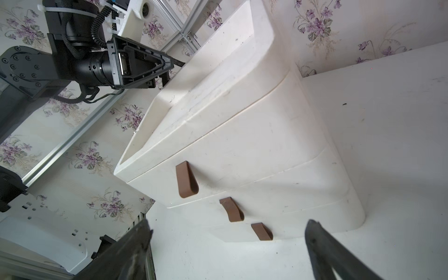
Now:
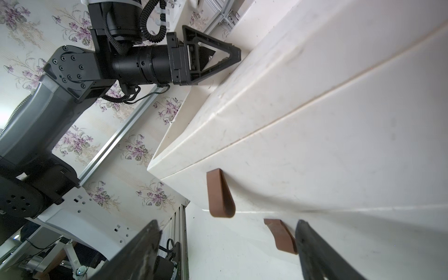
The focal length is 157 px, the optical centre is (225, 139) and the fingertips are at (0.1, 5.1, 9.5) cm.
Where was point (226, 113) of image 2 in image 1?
[193, 120]
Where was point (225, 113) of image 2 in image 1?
[192, 120]
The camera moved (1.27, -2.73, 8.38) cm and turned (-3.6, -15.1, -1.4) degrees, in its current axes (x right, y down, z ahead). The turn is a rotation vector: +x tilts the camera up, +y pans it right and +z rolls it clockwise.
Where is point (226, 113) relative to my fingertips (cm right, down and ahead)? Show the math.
Match in image 1: (193, 120)
Lens distortion: small, but non-square pixels can throw off triangulation
Depth: about 8.1 cm
Right of the camera = (x - centre x) * depth / focal length = (226 - 225) * 8.1 / 157 = 0.1 cm
Down from the camera = (y - centre y) * depth / focal length = (113 - 139) * 8.1 / 157 = -1.3 cm
Offset = (right, down, depth) - fingertips = (0.1, -1.3, 8.1) - (0.1, 5.1, 9.5) = (0.0, -6.4, -1.4) cm
Between the fingers? no
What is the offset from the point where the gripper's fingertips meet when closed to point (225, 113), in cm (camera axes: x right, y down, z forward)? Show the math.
Match in image 1: (192, 120)
Lens distortion: small, but non-square pixels can throw off triangulation
Depth: about 8.1 cm
Right of the camera = (x - centre x) * depth / focal length = (225 - 225) * 8.1 / 157 = 0.0 cm
Down from the camera = (y - centre y) * depth / focal length = (113 - 139) * 8.1 / 157 = -1.3 cm
Offset = (right, down, depth) - fingertips = (0.0, -1.3, 8.1) - (0.1, 5.1, 9.5) = (-0.1, -6.4, -1.4) cm
Between the fingers? no
